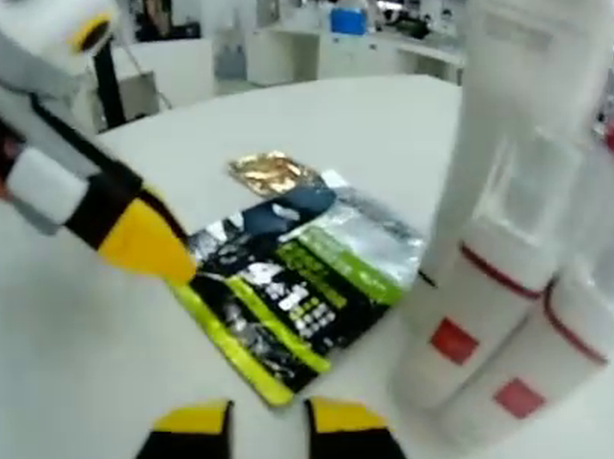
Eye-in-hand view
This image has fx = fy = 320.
- Depth ordering question: the gold sachet at 272,174 in front of the spot at pixel 23,84 relative to the camera? (Y/N)
= N
- the depth at the spot at pixel 250,191? [cm] Leave out the unit.
= 25.3
- Tell me by how much the spot at pixel 390,15 is farther from the camera than the spot at pixel 126,146. [cm] Leave out the unit.
= 329.4
- Estimate the real-world distance between the spot at pixel 181,137 and the gold sachet at 272,174. [cm] Leave out the unit.
= 15.5
- please estimate depth for the spot at pixel 159,49
[cm] Leave out the unit.
= 154.9
- What's the distance from my viewpoint to the spot at pixel 144,155? [cm] Leave out the unit.
= 30.7
- From this vantage point, how far off is the spot at pixel 181,137? [cm] Leave out the unit.
= 34.8
